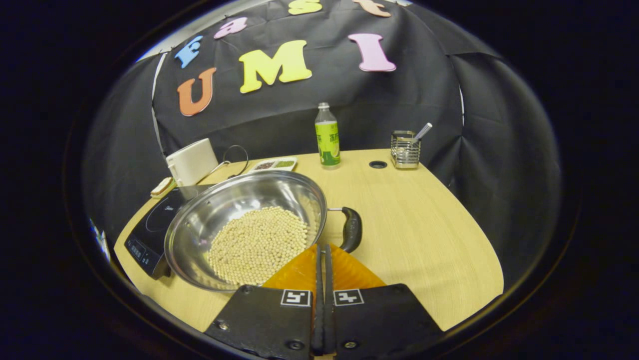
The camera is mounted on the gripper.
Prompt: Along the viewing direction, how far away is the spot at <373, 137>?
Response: The depth is 27.1 in.

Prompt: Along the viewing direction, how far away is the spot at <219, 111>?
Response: The depth is 25.3 in.

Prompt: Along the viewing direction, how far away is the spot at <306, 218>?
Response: The depth is 10.3 in.

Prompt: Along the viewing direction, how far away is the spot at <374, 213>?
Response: The depth is 10.9 in.

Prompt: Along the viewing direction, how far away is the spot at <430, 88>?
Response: The depth is 19.6 in.

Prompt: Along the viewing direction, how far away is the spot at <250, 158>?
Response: The depth is 30.9 in.

